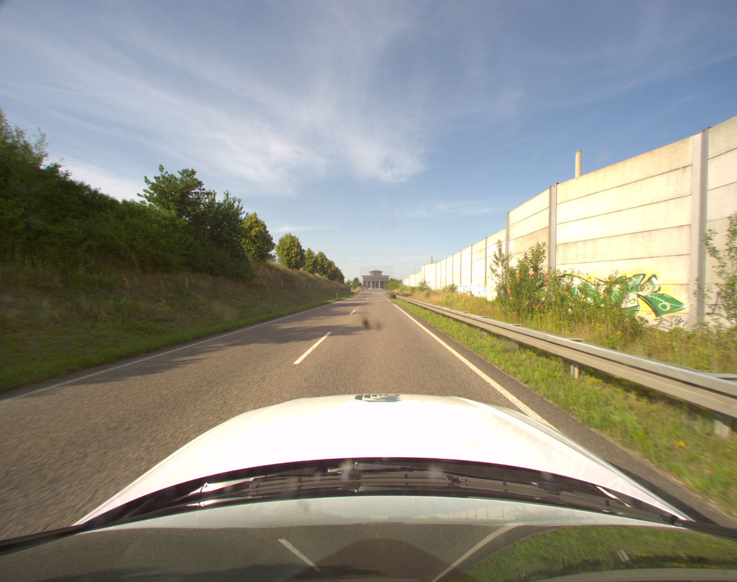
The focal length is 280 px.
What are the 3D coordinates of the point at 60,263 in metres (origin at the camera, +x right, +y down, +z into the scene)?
(-12.17, -0.98, 10.71)

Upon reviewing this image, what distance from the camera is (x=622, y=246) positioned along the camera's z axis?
442 inches

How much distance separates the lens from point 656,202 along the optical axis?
33.6 ft

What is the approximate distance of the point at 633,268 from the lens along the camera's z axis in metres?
10.9

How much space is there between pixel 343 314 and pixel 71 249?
12437 millimetres

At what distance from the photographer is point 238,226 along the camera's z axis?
2489 cm

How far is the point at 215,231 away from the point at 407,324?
18.3 meters

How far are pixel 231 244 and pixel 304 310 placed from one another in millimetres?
9074

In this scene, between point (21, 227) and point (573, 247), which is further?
point (573, 247)

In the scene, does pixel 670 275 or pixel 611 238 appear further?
pixel 611 238

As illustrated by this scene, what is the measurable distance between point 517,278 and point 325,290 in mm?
50016

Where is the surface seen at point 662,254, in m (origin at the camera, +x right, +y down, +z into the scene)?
(10.54, -1.25, 10.06)

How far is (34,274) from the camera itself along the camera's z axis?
9.23 metres

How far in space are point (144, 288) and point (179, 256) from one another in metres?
3.86

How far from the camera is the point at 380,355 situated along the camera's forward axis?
6465 mm

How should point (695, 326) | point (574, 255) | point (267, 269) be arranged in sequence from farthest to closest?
point (267, 269), point (574, 255), point (695, 326)

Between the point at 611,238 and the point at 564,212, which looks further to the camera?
the point at 564,212

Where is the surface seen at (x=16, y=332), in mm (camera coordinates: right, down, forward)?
(-9348, 1112, 7224)

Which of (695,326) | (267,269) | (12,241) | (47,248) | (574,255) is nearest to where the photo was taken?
(695,326)

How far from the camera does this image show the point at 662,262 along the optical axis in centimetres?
1005

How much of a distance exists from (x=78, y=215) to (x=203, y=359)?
42.1 feet

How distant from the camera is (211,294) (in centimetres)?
1774

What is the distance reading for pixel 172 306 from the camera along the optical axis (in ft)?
43.6
